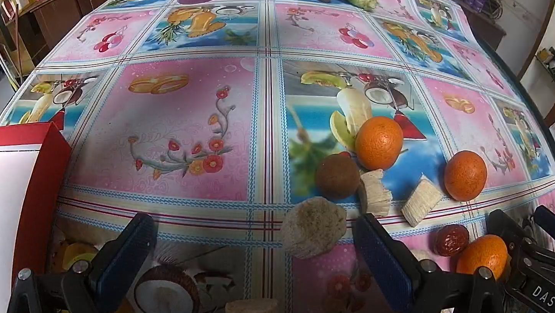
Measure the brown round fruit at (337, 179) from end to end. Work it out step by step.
Physical size ≈ 2.3 cm
Endpoints: (332, 154), (341, 199)
Size in the image = sqrt((341 - 332)^2 + (199 - 154)^2) = 46 px
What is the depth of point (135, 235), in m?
0.09
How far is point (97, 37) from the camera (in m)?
0.24
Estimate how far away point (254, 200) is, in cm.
12.2
